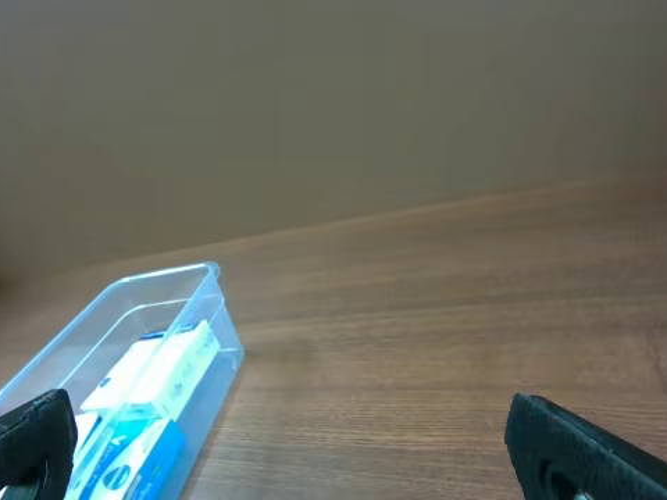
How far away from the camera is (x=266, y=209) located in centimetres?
67.9

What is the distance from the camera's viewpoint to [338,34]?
20.72 inches

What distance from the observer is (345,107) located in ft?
1.879

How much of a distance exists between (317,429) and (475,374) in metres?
0.123

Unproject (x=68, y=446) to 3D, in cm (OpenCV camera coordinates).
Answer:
(-5.4, 4.0, 8.8)

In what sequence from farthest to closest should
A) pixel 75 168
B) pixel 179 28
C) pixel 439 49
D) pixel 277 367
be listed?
pixel 75 168
pixel 179 28
pixel 439 49
pixel 277 367

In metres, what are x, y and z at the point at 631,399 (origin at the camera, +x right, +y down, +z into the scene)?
(0.180, 0.091, 0.284)

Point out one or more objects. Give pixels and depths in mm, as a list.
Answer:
- container (217, 299): 391 mm

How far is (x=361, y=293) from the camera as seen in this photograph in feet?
1.549

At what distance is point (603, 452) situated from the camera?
0.071 meters

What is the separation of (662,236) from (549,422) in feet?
1.365

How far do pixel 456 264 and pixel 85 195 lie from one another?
2.032 ft

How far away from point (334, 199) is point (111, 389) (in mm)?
386

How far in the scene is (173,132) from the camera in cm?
64.2

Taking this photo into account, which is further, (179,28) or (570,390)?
(179,28)

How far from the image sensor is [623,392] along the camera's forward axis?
0.949 ft

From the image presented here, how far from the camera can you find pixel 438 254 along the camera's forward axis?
499 mm

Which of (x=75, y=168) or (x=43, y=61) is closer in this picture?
(x=43, y=61)
